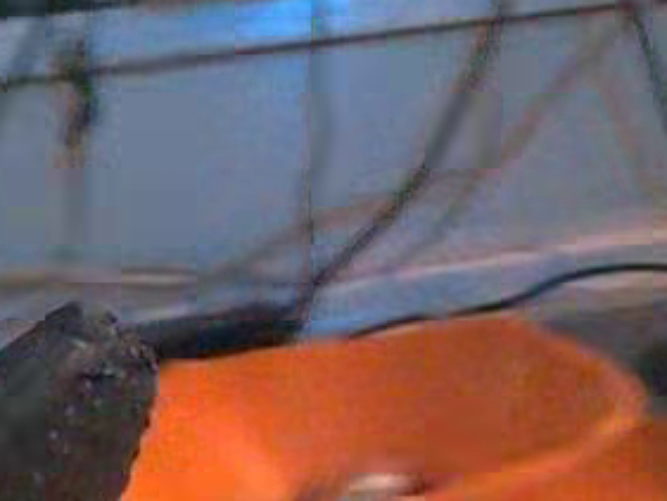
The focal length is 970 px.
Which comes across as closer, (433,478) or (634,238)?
(433,478)

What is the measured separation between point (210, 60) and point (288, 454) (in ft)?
1.011

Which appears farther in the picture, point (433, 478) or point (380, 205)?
point (380, 205)

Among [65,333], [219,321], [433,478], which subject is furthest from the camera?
[219,321]

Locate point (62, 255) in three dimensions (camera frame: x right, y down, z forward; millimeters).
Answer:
(-176, 4, 629)

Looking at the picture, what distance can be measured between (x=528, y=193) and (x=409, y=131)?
0.097m

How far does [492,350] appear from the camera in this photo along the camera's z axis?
404 mm

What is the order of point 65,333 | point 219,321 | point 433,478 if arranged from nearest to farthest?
point 65,333 → point 433,478 → point 219,321

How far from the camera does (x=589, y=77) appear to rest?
0.650m

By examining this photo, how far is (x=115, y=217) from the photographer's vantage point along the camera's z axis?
62.9cm

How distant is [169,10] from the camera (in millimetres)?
604

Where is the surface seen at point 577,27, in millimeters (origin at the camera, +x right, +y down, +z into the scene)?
(165, -149, 642)

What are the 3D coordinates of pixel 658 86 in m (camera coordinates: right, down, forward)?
(0.225, -0.112, 0.656)

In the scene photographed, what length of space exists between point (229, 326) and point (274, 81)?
16.0 cm

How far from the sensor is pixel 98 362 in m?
0.090

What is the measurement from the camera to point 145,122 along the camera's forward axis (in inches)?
24.42

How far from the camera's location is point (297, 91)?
62.6cm

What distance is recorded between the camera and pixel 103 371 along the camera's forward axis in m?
0.090

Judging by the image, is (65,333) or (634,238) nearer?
(65,333)

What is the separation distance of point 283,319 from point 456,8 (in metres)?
0.231

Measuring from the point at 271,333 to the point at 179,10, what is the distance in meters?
0.211

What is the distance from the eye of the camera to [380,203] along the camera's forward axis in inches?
25.31

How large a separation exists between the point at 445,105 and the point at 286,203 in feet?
0.405
